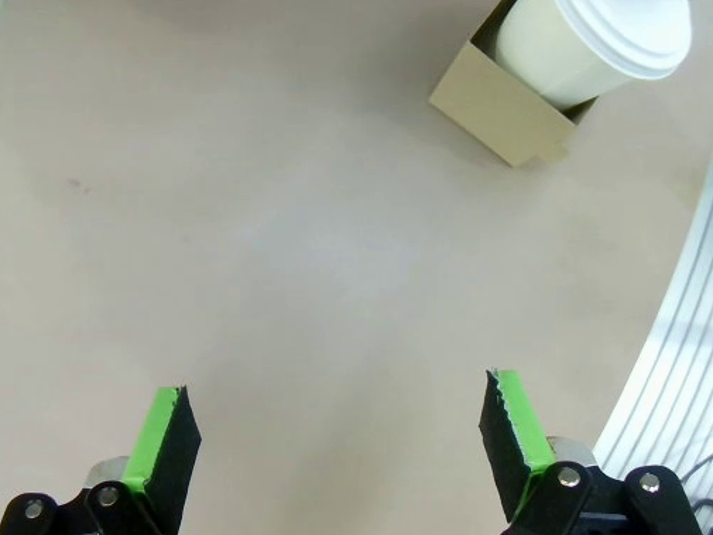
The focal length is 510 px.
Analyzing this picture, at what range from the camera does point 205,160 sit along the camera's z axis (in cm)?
33.9

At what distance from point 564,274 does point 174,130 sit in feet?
1.002

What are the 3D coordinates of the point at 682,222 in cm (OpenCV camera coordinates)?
(29.1, -3.9, 39.1)

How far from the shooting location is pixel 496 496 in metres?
0.346

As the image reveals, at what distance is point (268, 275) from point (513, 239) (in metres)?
0.178

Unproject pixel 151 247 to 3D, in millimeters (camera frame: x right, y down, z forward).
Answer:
(-139, -13, 328)

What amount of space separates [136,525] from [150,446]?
27 mm

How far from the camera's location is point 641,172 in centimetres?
38.8

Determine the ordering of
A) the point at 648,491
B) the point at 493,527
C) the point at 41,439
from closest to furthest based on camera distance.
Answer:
1. the point at 648,491
2. the point at 41,439
3. the point at 493,527

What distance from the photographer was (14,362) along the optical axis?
1.004 ft

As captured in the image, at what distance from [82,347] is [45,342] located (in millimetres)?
30

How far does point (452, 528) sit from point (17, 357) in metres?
0.340

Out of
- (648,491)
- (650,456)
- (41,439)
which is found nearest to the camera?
(648,491)

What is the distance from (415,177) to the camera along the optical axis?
1.176ft

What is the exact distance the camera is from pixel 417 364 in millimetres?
347

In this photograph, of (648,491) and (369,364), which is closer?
(648,491)

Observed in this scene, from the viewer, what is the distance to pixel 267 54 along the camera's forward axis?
1.154 feet

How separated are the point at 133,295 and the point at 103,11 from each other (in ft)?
0.751

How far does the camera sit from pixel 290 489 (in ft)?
1.072

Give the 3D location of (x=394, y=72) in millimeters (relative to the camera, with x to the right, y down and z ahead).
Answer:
(30, -145, 364)

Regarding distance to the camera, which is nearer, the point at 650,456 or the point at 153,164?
the point at 153,164

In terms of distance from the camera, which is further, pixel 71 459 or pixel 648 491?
pixel 71 459

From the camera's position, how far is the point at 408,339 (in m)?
0.347
